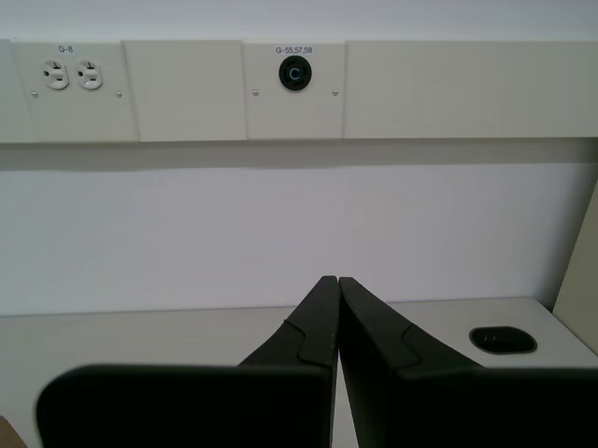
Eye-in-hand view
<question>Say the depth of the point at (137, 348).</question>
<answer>55.0 cm</answer>
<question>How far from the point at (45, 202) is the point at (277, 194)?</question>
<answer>34.7 cm</answer>
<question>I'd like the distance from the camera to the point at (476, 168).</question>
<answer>56.4 cm</answer>
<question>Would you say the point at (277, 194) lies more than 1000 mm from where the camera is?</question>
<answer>no</answer>
